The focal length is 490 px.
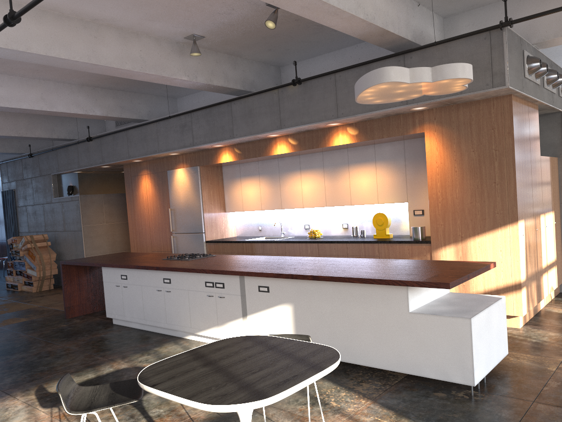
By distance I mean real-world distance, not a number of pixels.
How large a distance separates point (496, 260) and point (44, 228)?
1088cm

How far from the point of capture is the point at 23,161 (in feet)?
41.5

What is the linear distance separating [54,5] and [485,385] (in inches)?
227

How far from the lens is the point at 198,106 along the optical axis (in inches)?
384

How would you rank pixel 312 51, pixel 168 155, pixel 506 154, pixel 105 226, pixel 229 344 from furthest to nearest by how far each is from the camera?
1. pixel 105 226
2. pixel 168 155
3. pixel 312 51
4. pixel 506 154
5. pixel 229 344

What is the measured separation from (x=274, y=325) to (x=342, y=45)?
14.6 ft

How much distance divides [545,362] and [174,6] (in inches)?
212

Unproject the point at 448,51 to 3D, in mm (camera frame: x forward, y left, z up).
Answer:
(5437, -1636, 1902)

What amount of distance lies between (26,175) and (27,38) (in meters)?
8.60

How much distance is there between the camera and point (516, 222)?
559cm

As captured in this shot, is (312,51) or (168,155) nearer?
(312,51)

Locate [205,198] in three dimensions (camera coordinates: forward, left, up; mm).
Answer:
(9102, 1801, 441)

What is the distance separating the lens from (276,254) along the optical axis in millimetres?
8002

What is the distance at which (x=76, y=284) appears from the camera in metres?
8.17

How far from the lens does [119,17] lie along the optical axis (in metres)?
5.70

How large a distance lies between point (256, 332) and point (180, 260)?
79.1 inches

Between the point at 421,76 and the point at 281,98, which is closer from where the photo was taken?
the point at 421,76

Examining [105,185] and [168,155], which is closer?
[168,155]

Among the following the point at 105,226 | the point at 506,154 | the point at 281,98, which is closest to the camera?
the point at 506,154

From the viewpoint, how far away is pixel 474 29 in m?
6.26

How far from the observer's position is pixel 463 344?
3922mm

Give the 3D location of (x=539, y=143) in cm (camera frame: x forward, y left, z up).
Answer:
(642, -314, 104)

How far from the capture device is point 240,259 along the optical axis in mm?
6473
